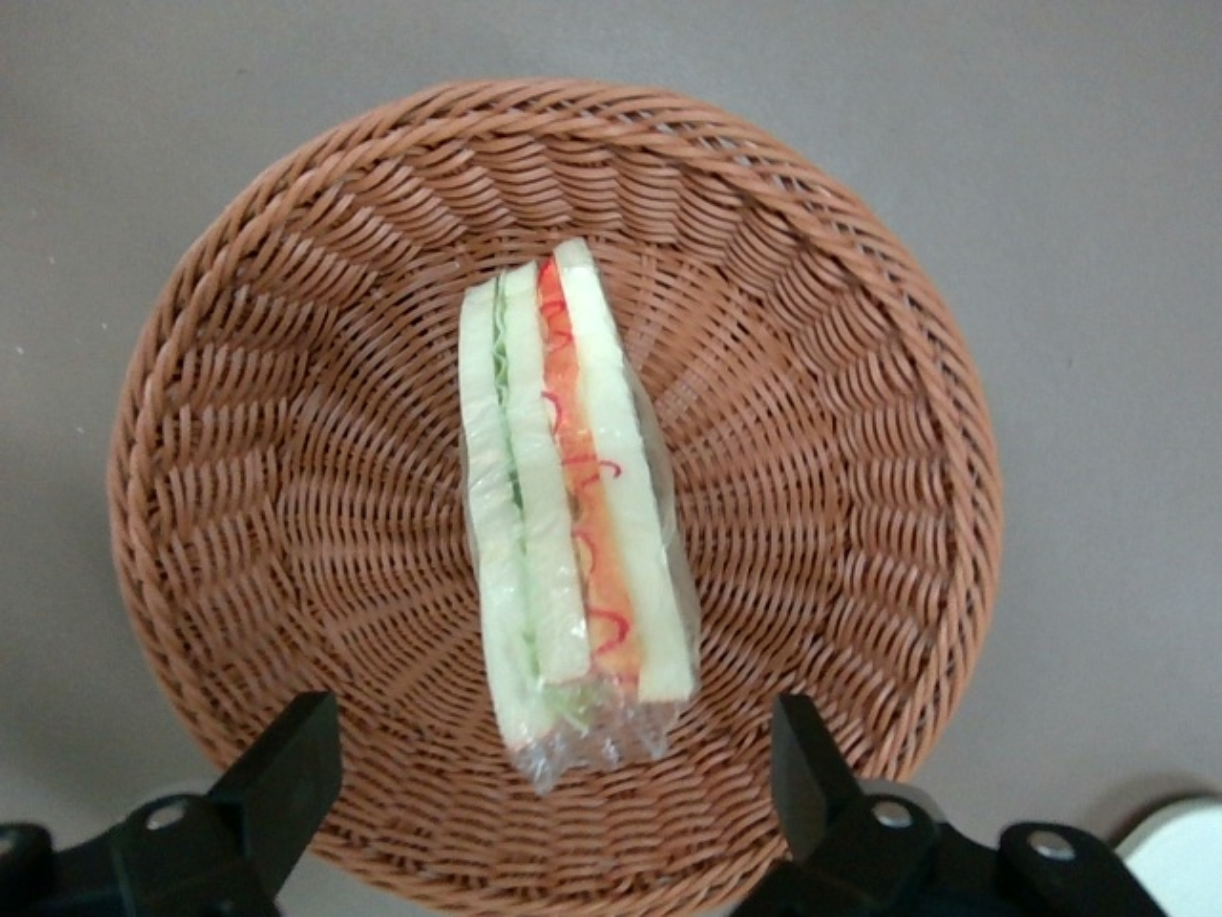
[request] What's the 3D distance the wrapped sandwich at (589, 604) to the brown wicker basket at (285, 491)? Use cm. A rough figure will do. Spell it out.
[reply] sixteen centimetres
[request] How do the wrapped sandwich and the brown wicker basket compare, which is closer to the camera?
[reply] the wrapped sandwich
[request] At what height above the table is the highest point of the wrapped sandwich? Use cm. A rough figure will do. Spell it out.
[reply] fourteen centimetres
